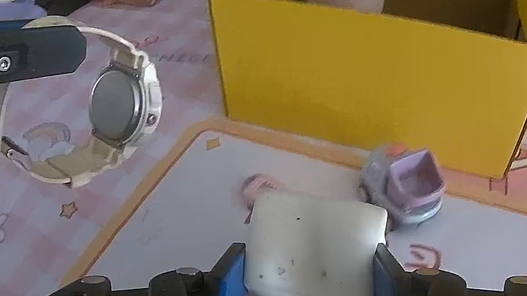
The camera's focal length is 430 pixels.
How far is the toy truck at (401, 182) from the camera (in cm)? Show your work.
True span ≈ 4.9 cm
Opposite edges: (398, 225), (405, 150)
Span in the image = √((405 − 398)² + (225 − 150)²) = 75 px
Distance = focal length × true span / span in the image = 430 × 4.9 / 75 = 28.1 cm
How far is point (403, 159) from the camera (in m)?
0.266
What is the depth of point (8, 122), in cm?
37.7
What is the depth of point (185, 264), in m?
0.262
